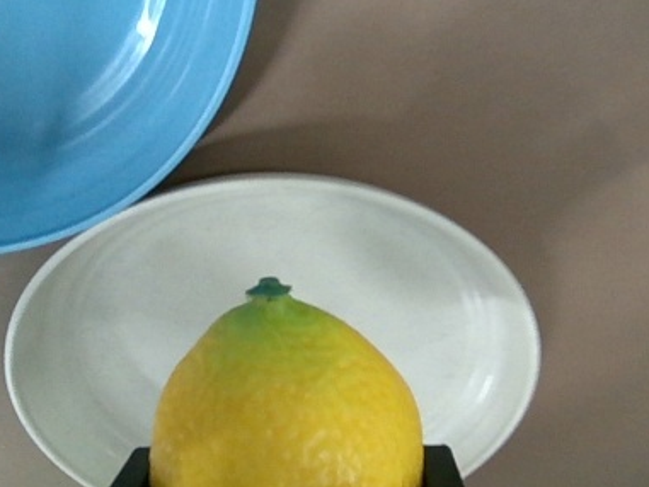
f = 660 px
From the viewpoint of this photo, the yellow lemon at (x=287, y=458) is 12.1 cm away.
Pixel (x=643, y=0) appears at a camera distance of 19.4 cm.
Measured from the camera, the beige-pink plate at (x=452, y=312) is 25.6 cm away.
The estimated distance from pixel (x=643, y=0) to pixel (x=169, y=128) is 14.6 cm.
